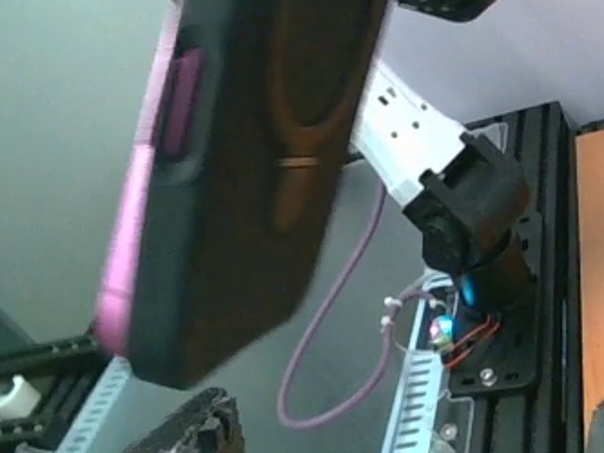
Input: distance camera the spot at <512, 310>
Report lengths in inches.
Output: 22.2in
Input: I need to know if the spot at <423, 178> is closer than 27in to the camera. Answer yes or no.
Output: yes
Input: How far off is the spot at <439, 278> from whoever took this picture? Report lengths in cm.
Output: 65.9cm
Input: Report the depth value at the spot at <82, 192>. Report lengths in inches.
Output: 50.6in
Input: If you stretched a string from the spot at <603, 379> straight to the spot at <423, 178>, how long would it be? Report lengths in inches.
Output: 7.6in
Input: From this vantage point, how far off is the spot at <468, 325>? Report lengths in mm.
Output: 573mm
